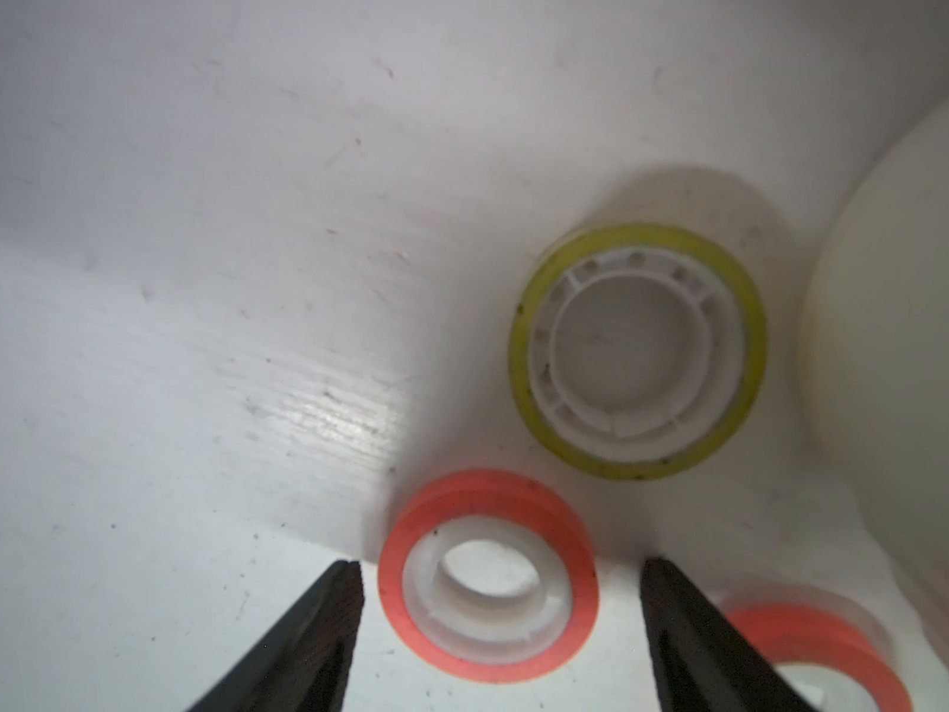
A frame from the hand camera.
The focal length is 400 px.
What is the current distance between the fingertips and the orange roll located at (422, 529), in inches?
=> From the end effector fingertips to the orange roll located at (422, 529) it is 0.9 inches.
